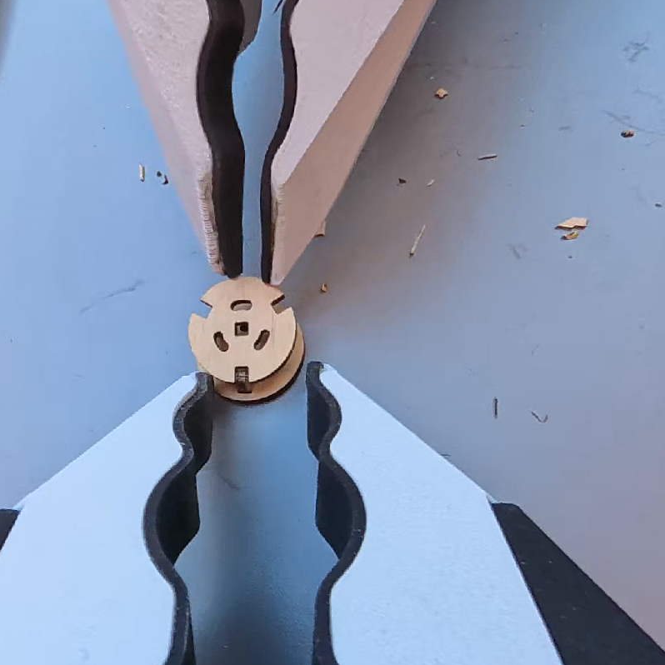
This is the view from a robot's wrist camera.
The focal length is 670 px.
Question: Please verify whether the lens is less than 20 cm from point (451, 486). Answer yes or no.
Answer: yes

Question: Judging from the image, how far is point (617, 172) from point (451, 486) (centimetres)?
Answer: 10.7 cm

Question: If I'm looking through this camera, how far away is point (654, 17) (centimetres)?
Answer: 19.3 cm

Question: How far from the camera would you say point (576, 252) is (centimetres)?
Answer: 16.6 cm

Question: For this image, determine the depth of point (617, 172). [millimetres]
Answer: 174 mm

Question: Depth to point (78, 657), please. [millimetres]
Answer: 66 mm

